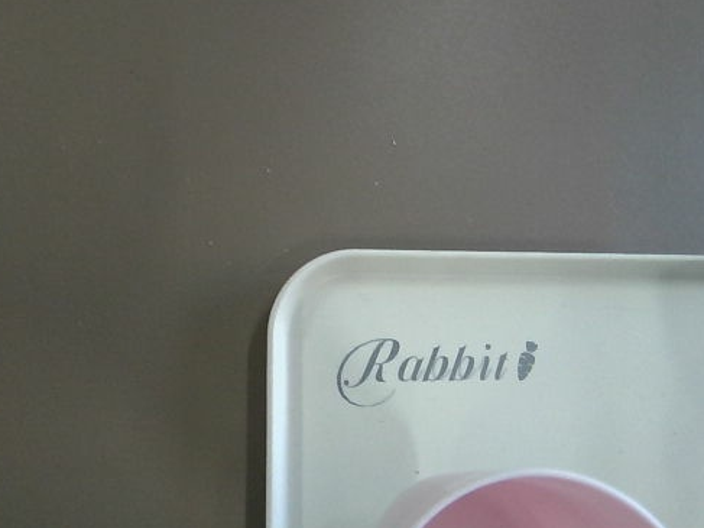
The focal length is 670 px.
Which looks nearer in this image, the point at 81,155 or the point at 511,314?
the point at 81,155

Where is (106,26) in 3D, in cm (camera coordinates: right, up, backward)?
(-10.1, 9.7, -27.3)

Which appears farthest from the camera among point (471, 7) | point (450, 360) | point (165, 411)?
point (471, 7)

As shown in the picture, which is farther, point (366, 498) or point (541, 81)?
point (541, 81)

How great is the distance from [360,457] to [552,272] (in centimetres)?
11.5

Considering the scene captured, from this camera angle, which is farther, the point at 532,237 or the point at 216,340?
the point at 532,237

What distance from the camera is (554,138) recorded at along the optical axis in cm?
31.1

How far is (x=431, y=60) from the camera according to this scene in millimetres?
303

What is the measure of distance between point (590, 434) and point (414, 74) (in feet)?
0.571

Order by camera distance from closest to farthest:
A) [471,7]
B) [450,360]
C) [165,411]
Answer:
[165,411] < [450,360] < [471,7]

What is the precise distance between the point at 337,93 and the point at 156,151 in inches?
3.17

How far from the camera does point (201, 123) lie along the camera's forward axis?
276mm

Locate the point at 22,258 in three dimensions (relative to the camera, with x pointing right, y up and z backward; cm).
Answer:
(-12.6, 0.2, -25.3)

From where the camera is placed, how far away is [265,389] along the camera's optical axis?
0.871 feet

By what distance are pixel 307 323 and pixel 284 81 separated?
0.103 metres

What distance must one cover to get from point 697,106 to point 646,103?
0.027m

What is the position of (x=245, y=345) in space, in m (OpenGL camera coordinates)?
(-0.043, -0.032, -0.266)

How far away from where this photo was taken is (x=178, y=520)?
9.89 inches

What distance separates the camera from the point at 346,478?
266mm

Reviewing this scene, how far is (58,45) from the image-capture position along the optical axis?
26.8 cm

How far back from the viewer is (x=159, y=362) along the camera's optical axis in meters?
0.258

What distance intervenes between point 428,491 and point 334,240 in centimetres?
10.5

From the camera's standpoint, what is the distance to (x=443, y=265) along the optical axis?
0.929 feet
